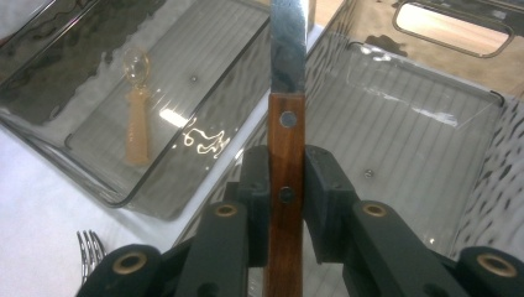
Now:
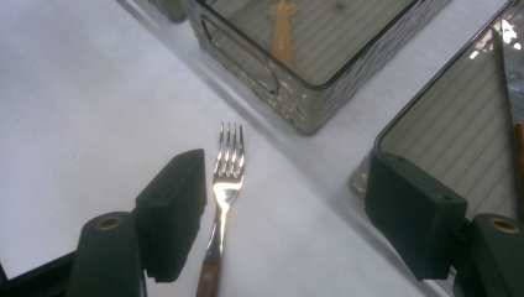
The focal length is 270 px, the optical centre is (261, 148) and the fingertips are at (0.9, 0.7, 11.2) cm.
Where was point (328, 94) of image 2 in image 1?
[148, 196]
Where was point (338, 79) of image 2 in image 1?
[139, 190]
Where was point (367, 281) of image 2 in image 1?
out of view
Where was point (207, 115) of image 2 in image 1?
[73, 220]
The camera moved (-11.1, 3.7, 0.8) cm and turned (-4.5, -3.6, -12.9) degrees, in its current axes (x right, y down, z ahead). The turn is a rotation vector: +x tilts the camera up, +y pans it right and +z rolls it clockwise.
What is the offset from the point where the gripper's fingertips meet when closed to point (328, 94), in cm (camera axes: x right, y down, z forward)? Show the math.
Same point in image 1: (148, 196)
Lens distortion: small
Corrected for the turn = (148, 196) rotated by (4.5, 3.6, 12.9) degrees = (163, 150)
Parallax in x = 163 − 328 = -165 px
Pixels from centre = 163 − 261 = -98 px
Depth = (focal length × move right − pixels from centre × move ahead) ÷ parallax = (270 × (-11.1) − (-98) × 0.8) ÷ (-165) = (-2997 − (-78.4)) ÷ (-165) = -2918.6 ÷ (-165) = 17.7 cm
Right of the camera = (x − centre x) × depth ÷ focal length = (328 − 261) × 17.7 ÷ 270 = 4.4 cm
Down from the camera = (y − centre y) × depth ÷ focal length = (94 − 148) × 17.7 ÷ 270 = -3.5 cm
Offset = (right, down, depth) − fingertips = (4.4, -3.5, 17.7) − (0.9, 0.7, 11.2) = (3.5, -4.2, 6.5) cm
Between the fingers? no
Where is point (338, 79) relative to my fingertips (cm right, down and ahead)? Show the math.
Same point in image 1: (139, 190)
Lens distortion: small
Corrected for the turn = (139, 190) rotated by (4.5, 3.6, 12.9) degrees = (156, 142)
Parallax in x = 156 − 338 = -182 px
Pixels from centre = 156 − 261 = -105 px
Depth = (focal length × move right − pixels from centre × move ahead) ÷ parallax = (270 × (-11.1) − (-105) × 0.8) ÷ (-182) = (-2997 − (-84)) ÷ (-182) = -2913 ÷ (-182) = 16.0 cm
Right of the camera = (x − centre x) × depth ÷ focal length = (338 − 261) × 16.0 ÷ 270 = 4.6 cm
Down from the camera = (y − centre y) × depth ÷ focal length = (79 − 148) × 16.0 ÷ 270 = -4.1 cm
Offset = (right, down, depth) − fingertips = (4.6, -4.1, 16.0) − (0.9, 0.7, 11.2) = (3.7, -4.8, 4.8) cm
Between the fingers? no
